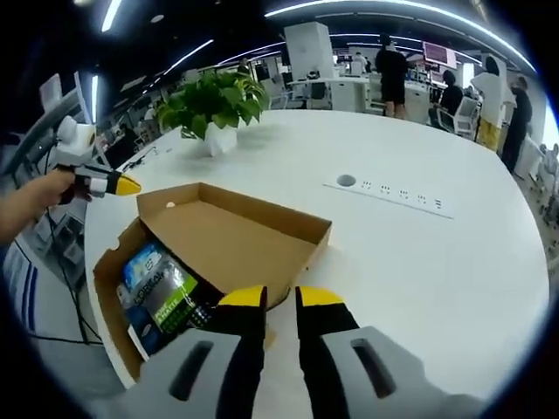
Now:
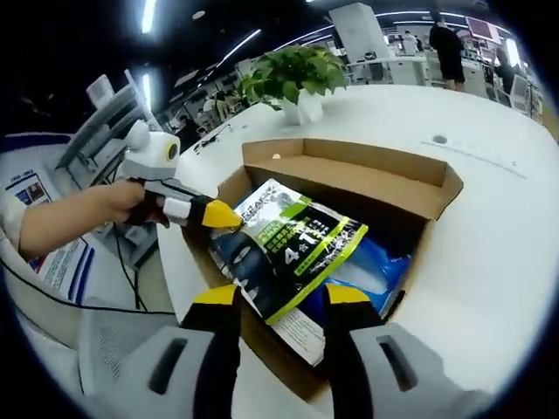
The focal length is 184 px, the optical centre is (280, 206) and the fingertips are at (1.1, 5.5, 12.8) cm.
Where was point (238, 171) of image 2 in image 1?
[133, 223]
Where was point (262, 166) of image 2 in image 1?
[150, 224]
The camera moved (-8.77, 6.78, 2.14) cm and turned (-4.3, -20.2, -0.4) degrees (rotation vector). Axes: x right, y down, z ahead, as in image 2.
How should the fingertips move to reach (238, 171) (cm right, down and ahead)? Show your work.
In image 1: (133, 223)
Lens distortion: too large to triangulate
Depth by eye ≈ 30.8 cm
Right of the camera ≈ -7.3 cm
Down from the camera ≈ -6.0 cm
Offset = (right, down, depth) - fingertips = (-7.3, -6.0, 30.8) - (1.1, 5.5, 12.8) = (-8.4, -11.5, 18.0) cm
Between the fingers? no
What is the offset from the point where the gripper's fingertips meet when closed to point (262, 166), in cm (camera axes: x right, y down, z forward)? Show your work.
In image 1: (150, 224)
Lens distortion: too large to triangulate
Depth by eye ≈ 28.3 cm
Right of the camera ≈ -2.8 cm
Down from the camera ≈ -6.3 cm
Offset = (right, down, depth) - fingertips = (-2.8, -6.3, 28.3) - (1.1, 5.5, 12.8) = (-3.9, -11.8, 15.5) cm
Between the fingers? no
